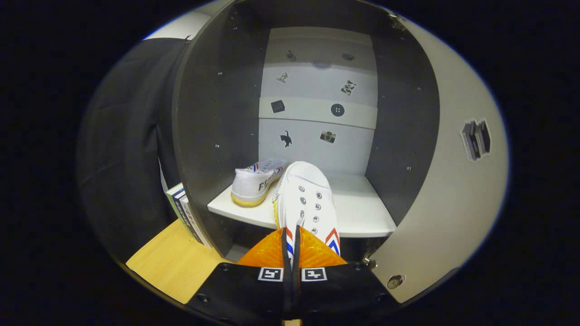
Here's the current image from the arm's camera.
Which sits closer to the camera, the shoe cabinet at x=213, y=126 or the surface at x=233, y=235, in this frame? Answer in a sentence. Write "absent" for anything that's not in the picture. The shoe cabinet at x=213, y=126 is nearer the lens.
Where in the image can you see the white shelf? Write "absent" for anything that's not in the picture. x=362, y=208
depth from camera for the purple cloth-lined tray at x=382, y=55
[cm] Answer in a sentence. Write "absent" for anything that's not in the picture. absent
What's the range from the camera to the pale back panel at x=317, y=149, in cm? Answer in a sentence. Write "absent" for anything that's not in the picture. That's 41.2 cm.
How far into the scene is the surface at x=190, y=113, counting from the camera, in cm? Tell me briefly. Approximately 16.2 cm.
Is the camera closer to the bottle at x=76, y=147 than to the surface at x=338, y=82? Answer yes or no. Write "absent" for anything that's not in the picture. absent
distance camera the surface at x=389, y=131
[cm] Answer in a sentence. That's 27.3 cm.
